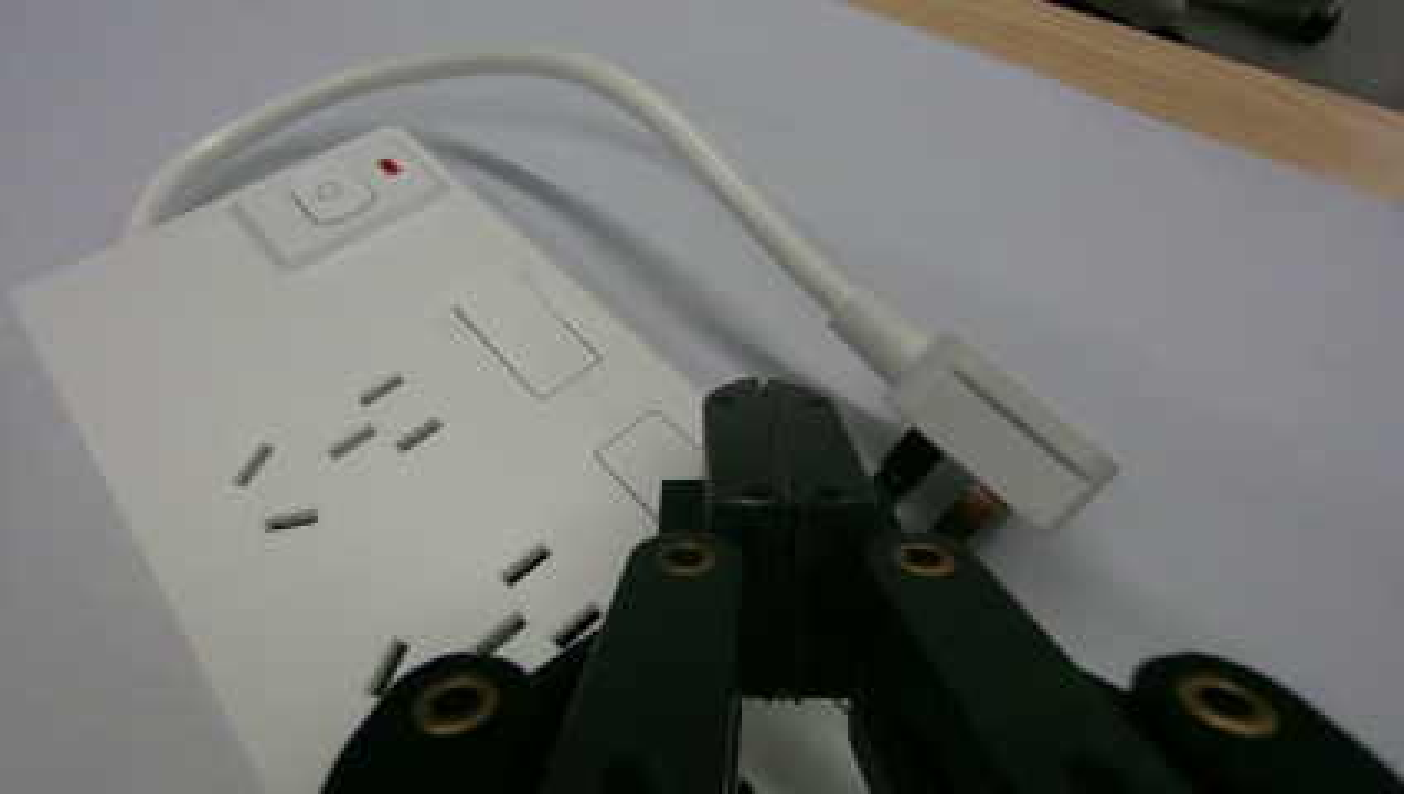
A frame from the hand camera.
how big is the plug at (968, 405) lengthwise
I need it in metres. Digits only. 0.052
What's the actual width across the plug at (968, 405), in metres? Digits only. 0.015
